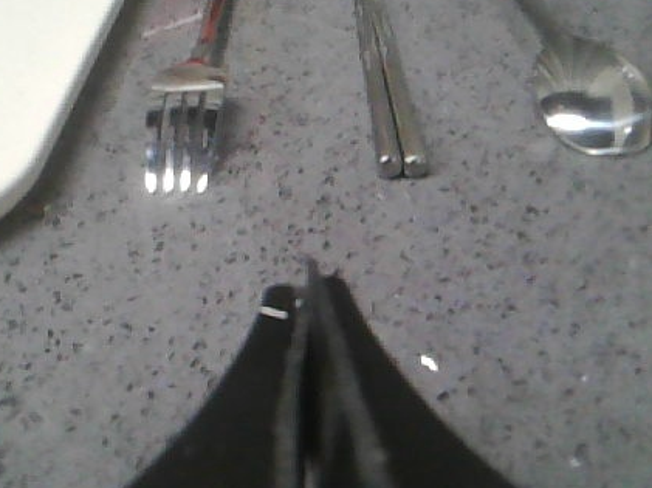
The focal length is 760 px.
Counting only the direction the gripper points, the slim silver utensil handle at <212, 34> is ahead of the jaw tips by 186 mm.
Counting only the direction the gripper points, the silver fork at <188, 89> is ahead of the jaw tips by 127 mm.
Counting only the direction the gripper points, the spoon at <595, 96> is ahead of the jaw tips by 135 mm.
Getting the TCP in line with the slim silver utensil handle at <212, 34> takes 36 mm left and 4 mm up.
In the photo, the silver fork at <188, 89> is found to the left of the gripper.
